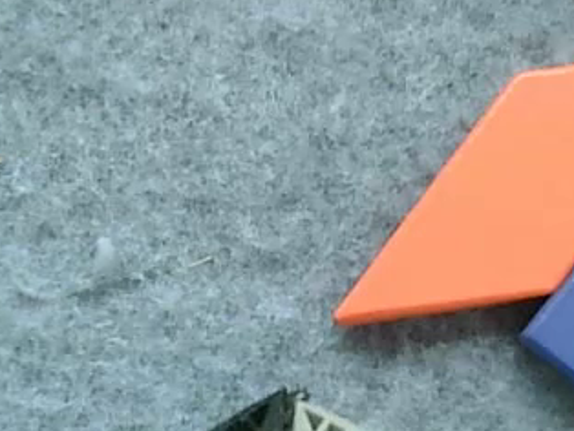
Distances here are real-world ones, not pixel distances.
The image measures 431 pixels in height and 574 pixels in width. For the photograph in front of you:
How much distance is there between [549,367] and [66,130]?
9.2 centimetres

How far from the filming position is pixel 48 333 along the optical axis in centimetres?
14.4

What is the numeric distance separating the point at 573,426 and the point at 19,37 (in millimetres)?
117

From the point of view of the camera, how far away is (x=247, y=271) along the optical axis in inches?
5.51

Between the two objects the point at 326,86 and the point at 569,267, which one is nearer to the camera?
the point at 569,267

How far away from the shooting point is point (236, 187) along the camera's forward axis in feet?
0.469

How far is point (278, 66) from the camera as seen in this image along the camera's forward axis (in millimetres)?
146

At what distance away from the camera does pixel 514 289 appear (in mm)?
123

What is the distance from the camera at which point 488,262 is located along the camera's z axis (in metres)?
0.124

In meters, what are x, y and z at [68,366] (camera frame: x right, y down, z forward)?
(-0.037, 0.026, 0.142)

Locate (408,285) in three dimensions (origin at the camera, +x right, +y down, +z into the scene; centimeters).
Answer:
(1.9, 1.1, 12.6)

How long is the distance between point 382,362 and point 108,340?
0.154 feet

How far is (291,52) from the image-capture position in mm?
146

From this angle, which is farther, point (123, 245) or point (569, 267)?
point (123, 245)

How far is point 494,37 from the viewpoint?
141 millimetres

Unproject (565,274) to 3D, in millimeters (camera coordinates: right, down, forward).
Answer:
(42, 9, 122)

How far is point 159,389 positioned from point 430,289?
49mm

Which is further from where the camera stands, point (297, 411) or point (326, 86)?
point (326, 86)

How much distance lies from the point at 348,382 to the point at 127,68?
0.067 metres

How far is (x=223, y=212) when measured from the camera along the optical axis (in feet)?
0.467
